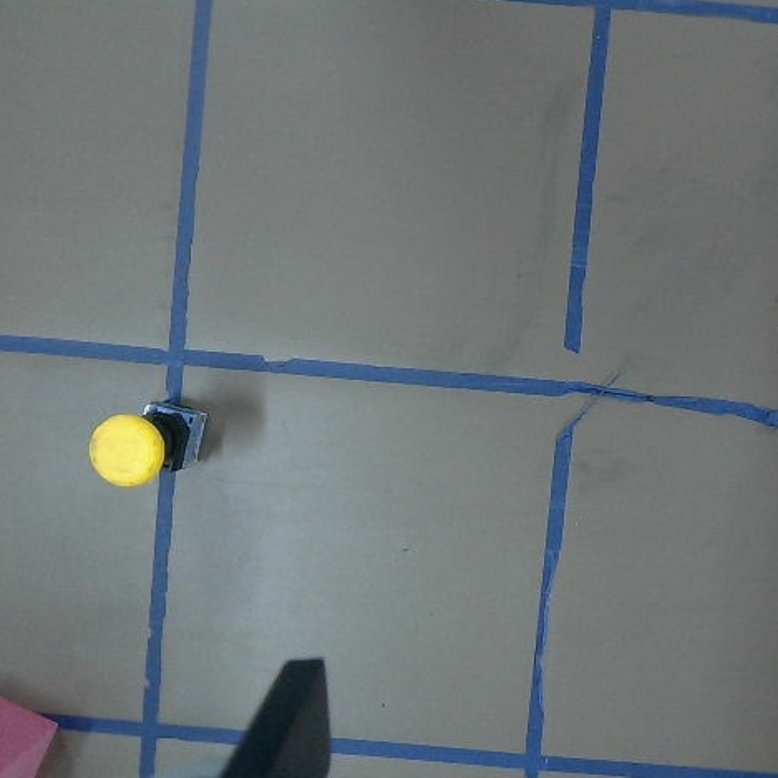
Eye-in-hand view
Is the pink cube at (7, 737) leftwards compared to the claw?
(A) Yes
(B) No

(A)

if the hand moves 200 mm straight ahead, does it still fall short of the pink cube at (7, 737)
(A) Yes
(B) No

(A)

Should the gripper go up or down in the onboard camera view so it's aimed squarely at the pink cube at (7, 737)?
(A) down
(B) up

(A)

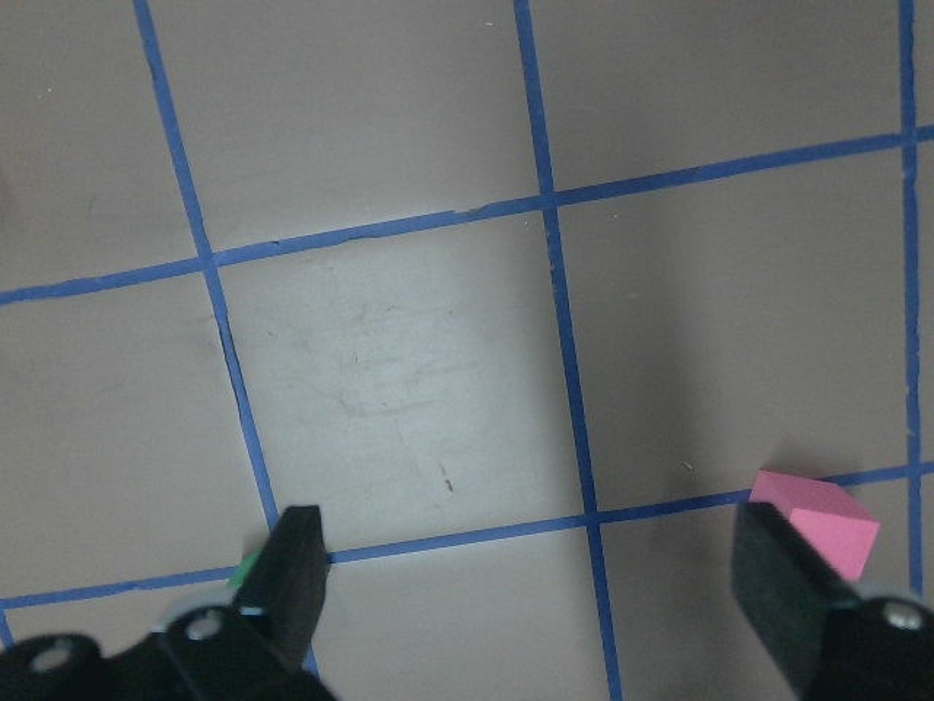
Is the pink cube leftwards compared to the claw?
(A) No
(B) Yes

(A)

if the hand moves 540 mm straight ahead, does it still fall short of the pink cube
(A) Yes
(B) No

(B)

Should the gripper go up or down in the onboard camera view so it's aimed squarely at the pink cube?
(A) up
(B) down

(B)

